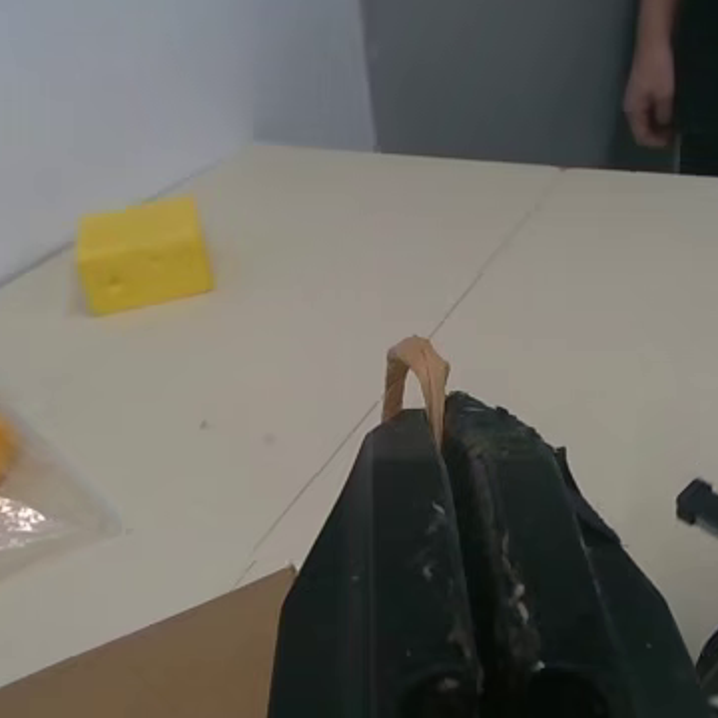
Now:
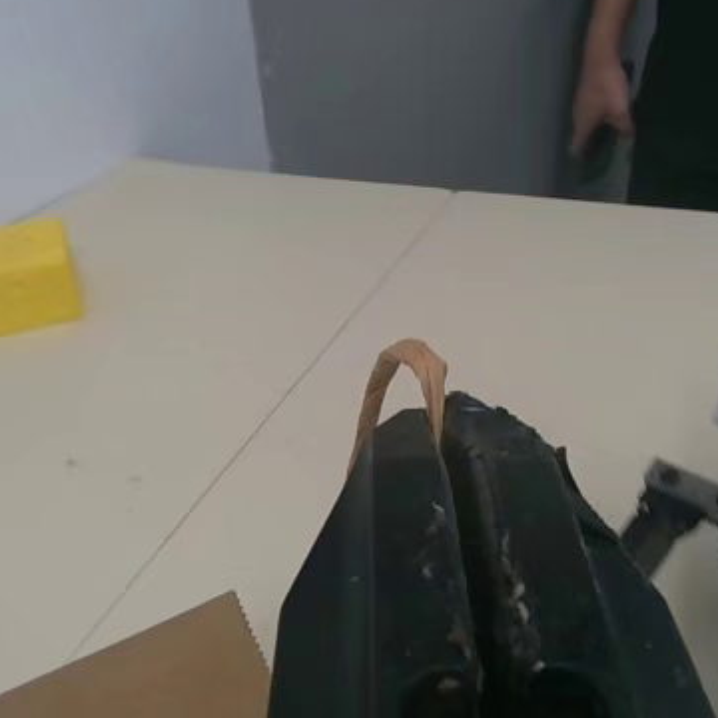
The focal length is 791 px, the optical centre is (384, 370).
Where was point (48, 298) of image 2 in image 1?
[181, 272]
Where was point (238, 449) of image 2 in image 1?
[361, 413]
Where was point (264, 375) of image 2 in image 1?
[384, 345]
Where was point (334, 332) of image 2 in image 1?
[450, 305]
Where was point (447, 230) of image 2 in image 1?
[560, 207]
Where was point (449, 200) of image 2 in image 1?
[561, 177]
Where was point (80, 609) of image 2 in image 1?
[222, 553]
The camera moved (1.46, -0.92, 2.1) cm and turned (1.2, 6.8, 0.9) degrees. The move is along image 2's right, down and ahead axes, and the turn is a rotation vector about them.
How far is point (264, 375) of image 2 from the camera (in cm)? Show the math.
Match in image 1: (384, 345)
Lens distortion: small
Corrected for the turn = (384, 345) rotated by (-1.2, -6.8, -0.9) degrees = (289, 362)
Disparity in x = 289 − 264 = 25 px
Pixels from centre = 289 − 384 = -95 px
Depth = (focal length × move right − pixels from centre × move ahead) / disparity = (791 × 1.46 − (-95) × 2.1) / 25 = (1154.86 − (-199.5)) / 25 = 1354.36 / 25 = 54.2 cm
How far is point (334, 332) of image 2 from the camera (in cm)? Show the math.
Match in image 1: (450, 305)
Lens distortion: small
Corrected for the turn = (450, 305) rotated by (-1.2, -6.8, -0.9) degrees = (355, 322)
Disparity in x = 355 − 334 = 21 px
Pixels from centre = 355 − 384 = -29 px
Depth = (focal length × move right − pixels from centre × move ahead) / disparity = (791 × 1.46 − (-29) × 2.1) / 21 = (1154.86 − (-60.9)) / 21 = 1215.76 / 21 = 57.9 cm
